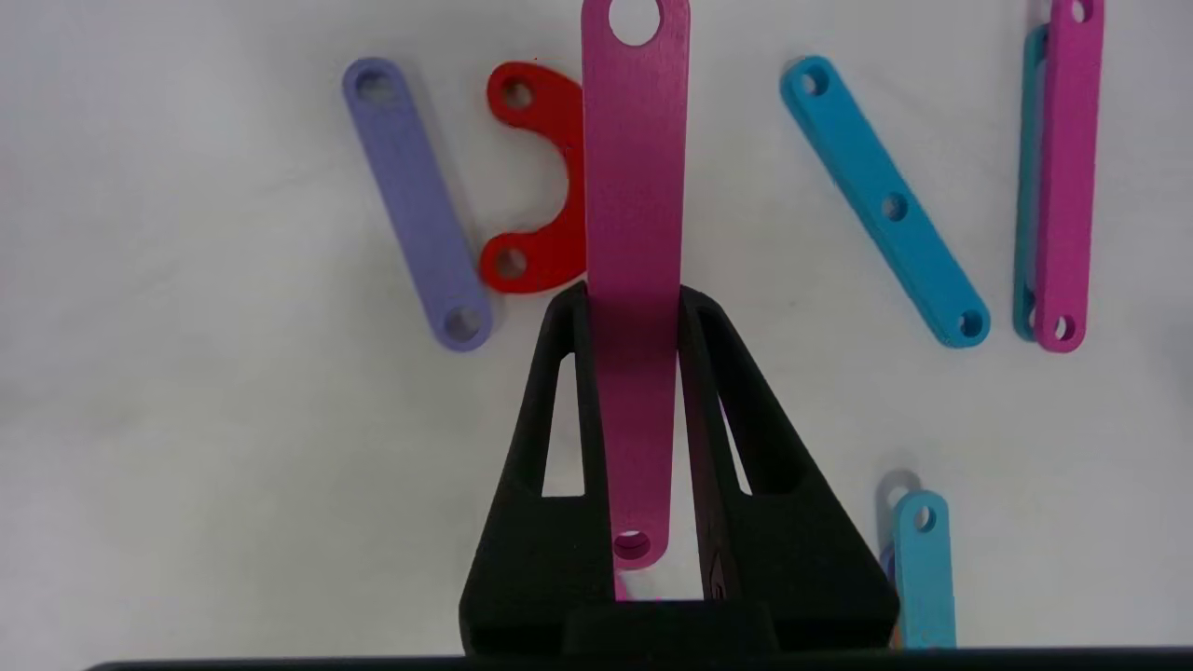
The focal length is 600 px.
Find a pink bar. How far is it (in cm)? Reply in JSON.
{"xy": [633, 185], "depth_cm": 11.3}
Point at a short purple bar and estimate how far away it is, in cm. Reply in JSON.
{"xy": [416, 200], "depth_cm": 17.6}
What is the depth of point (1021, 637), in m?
0.228
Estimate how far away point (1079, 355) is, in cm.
23.1
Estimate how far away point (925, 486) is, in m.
0.218
